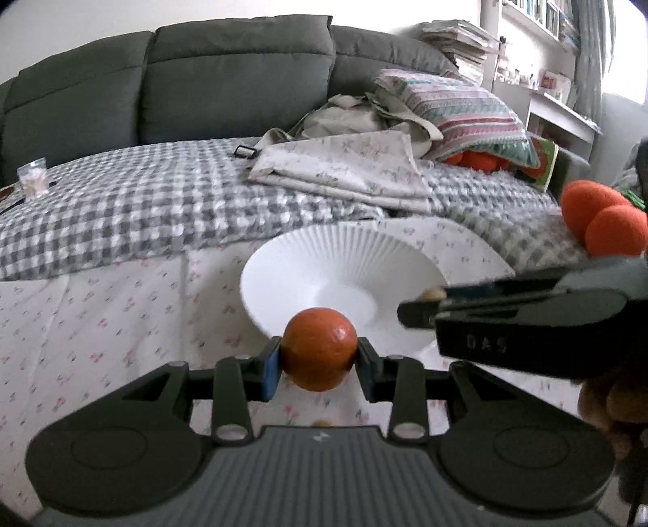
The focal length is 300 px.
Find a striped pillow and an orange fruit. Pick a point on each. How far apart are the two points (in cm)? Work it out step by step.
Striped pillow: pixel (471, 118), depth ~ 57.2 cm
Orange fruit: pixel (320, 339), depth ~ 12.5 cm
Gap across the image ~ 52.2 cm
Depth gap = 57.2 - 12.5 = 44.7 cm
Total distance = sqrt(gap across the image**2 + depth gap**2) = sqrt(52.2**2 + 44.7**2) = 68.7 cm
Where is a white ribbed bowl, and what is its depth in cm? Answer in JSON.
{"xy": [356, 271], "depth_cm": 35.9}
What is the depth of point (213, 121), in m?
0.741
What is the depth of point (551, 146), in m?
0.605
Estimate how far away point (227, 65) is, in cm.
70.2
